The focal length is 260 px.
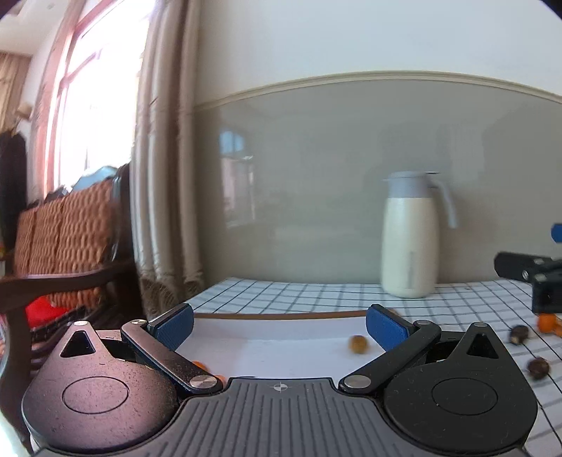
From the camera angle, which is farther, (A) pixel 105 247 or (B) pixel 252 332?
(A) pixel 105 247

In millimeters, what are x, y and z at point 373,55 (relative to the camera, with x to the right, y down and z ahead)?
(261, -526, 564)

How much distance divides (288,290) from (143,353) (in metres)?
0.565

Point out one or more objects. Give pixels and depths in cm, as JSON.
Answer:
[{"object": "white tray", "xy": [281, 352], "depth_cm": 35.0}, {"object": "checked counter", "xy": [456, 309], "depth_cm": 42.0}]

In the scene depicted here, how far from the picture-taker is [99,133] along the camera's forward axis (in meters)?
1.079

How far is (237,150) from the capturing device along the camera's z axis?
0.724 m

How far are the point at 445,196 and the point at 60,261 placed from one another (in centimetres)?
135.7

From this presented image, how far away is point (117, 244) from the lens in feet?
2.372

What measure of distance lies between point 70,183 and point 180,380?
1.477 metres

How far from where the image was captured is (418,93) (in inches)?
21.31

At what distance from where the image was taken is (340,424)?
4.6 centimetres

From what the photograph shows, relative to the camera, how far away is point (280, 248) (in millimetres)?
719

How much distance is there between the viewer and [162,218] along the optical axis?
0.671 m

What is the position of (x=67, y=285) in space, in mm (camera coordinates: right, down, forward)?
(-537, 108, 493)

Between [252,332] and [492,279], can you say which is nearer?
[252,332]

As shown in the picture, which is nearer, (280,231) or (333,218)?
(333,218)

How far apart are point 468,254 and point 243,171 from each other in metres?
0.660

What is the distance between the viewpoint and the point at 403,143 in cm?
57.9
